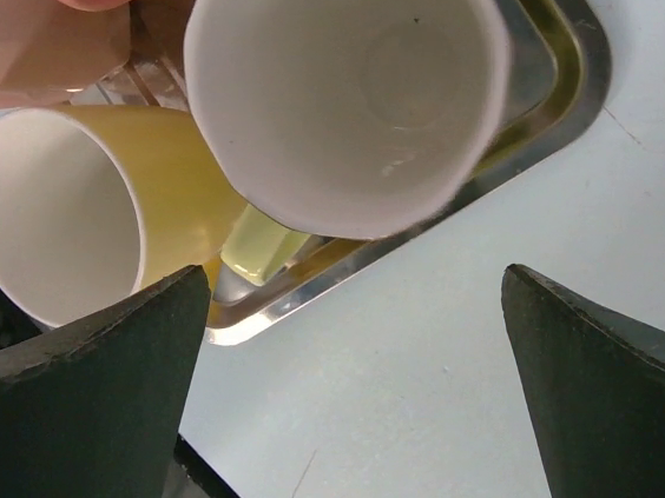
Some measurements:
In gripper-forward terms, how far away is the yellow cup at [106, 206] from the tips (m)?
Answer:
0.064
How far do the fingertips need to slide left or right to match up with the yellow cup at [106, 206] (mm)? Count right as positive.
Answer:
-110
